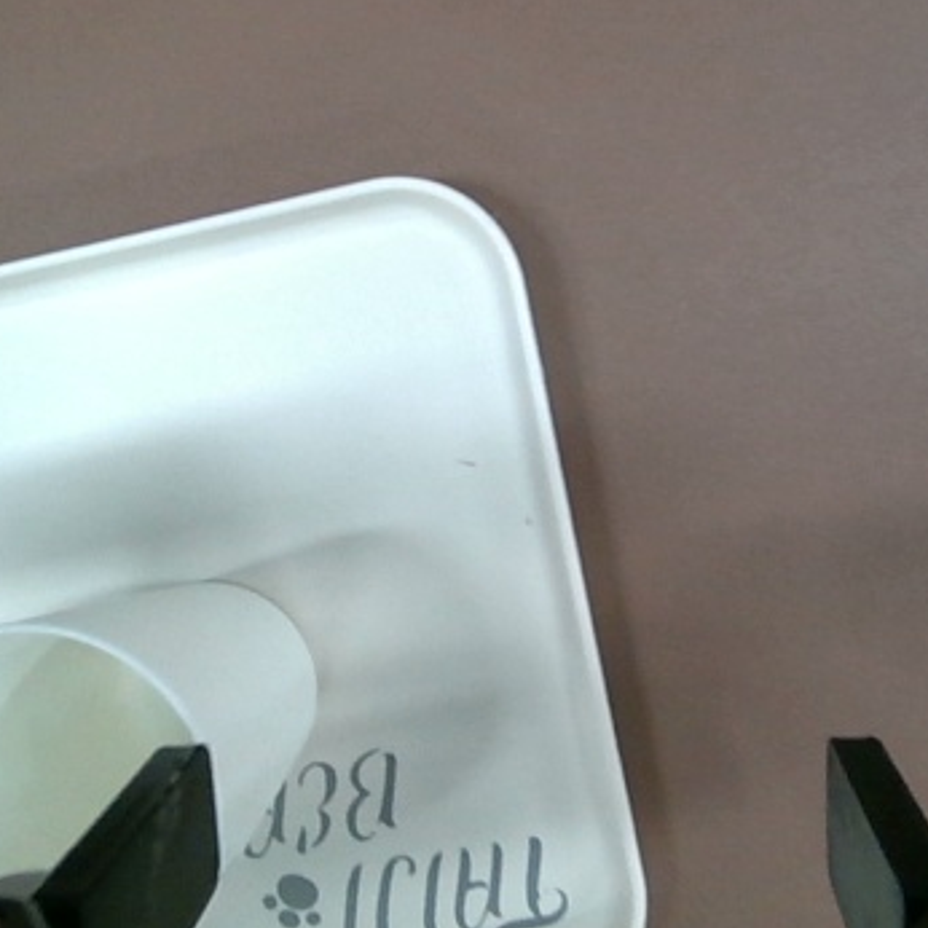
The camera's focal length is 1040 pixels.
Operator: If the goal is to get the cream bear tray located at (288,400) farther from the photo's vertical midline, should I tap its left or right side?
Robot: Right.
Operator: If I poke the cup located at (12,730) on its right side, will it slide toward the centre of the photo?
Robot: No.
